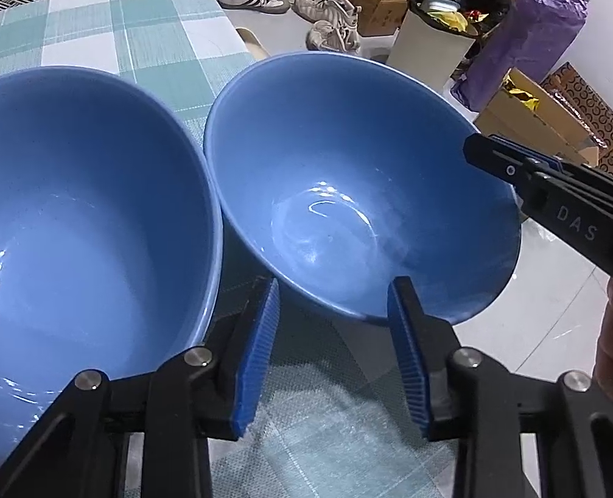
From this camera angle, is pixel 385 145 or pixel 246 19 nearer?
pixel 385 145

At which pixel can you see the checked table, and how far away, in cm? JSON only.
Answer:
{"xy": [56, 32], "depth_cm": 32.1}

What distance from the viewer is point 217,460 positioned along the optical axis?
19.8cm

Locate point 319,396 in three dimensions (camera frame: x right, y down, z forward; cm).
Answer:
(0.7, 9.9, 23.5)

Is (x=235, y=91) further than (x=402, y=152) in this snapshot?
No

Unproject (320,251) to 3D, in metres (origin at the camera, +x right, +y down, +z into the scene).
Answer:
(0.009, 0.002, 0.243)

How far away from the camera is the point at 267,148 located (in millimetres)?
234

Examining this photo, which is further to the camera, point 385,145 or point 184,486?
point 385,145

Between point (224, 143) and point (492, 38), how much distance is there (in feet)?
5.100

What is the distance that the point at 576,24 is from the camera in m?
1.007

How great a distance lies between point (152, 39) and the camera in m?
0.354

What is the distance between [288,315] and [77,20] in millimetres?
431

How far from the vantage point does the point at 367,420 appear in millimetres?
233

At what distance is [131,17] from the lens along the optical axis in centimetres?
36.1

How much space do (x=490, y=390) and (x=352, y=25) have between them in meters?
1.624

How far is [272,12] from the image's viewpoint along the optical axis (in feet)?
4.441

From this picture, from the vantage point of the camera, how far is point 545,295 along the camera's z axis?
109.5 cm

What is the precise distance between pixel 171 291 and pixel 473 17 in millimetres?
1458
